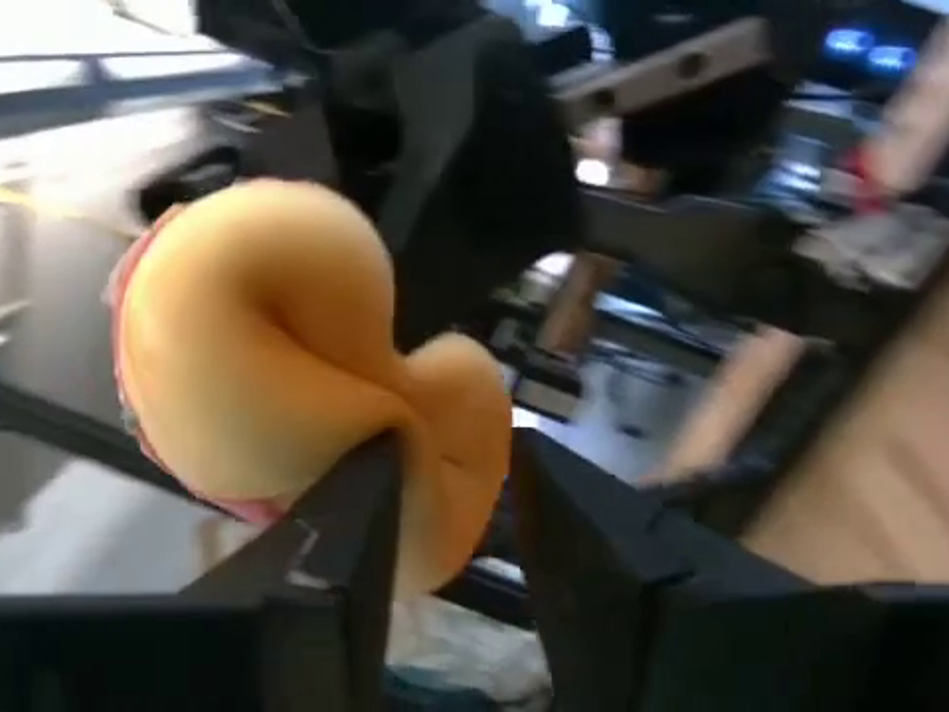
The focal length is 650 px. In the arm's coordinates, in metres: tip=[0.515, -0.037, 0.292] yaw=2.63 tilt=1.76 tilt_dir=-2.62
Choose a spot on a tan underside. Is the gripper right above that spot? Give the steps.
Tan underside: pixel (311, 366)
Spot straight below the gripper: (467, 462)
Error right in the image: about 0.004 m
Error up in the image: about -0.011 m, after correcting for the viewing angle (in raw pixels, the point is above the landing spot)
Image right, in the arm's axes = (cos(yaw), sin(yaw)) = (cos(2.63), sin(2.63)) = (-0.872, 0.490)
Image up, in the arm's axes = (-sin(yaw), cos(yaw)) = (-0.490, -0.872)
Move = error right * image right + error up * image up = 0.004 * (-0.872, 0.490) + (-0.011) * (-0.490, -0.872) = (0.002, 0.012) m
New position = tip + move = (0.515, -0.037) + (0.002, 0.012) = (0.517, -0.025) m
Length of the move = sqrt(0.002^2 + 0.012^2) = 0.012 m
Lined up (within 0.02 m)? 0.012 < 0.02, so yes
